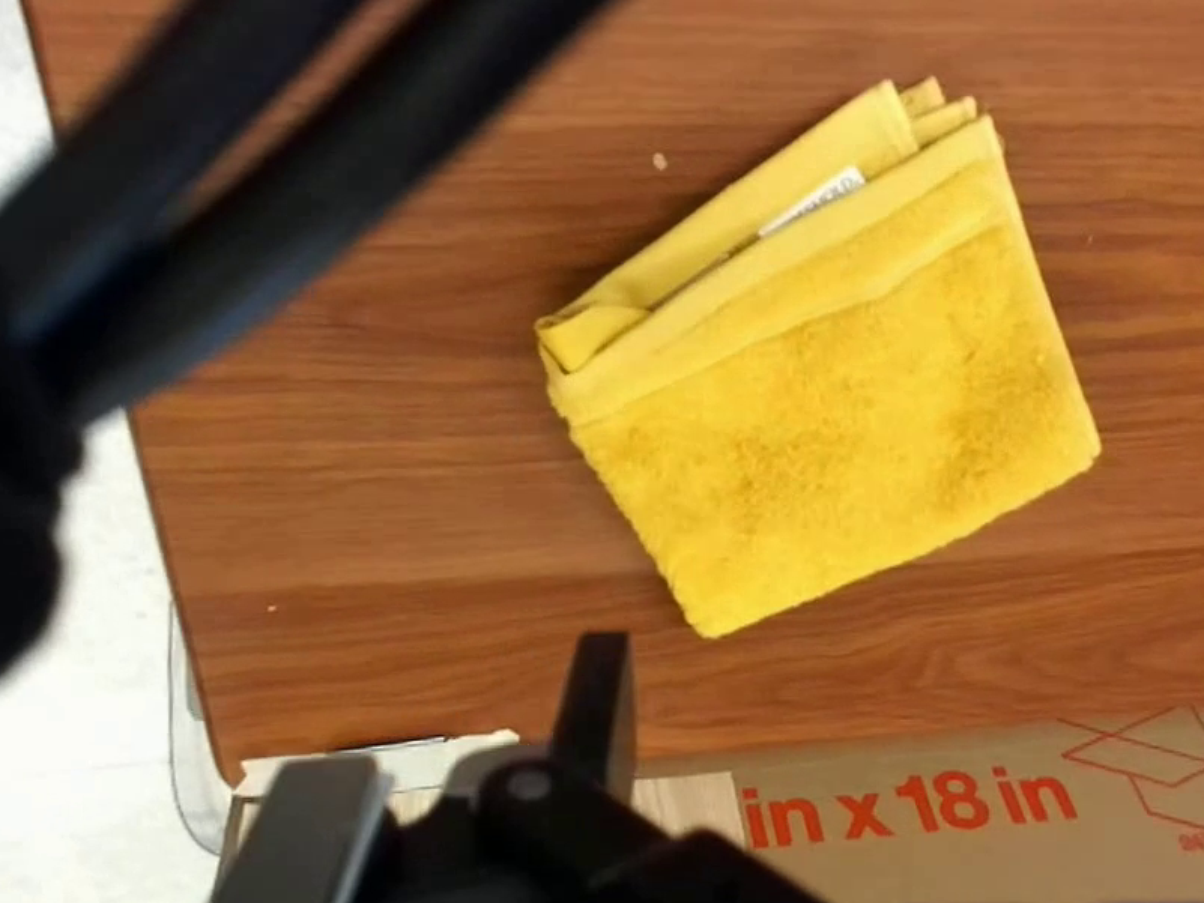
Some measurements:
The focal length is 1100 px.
Tell me the width of the towel near (821, 400) in the real world. In millimeters, please. Use a full sentence.
Answer: The real-world width of the towel near (821, 400) is close to 188 millimetres.
How far is the towel near (821, 400) from where the picture was taken? In millimeters, please. Use a full sentence.
Answer: The estimated depth of the towel near (821, 400) from the camera is 435 millimetres.
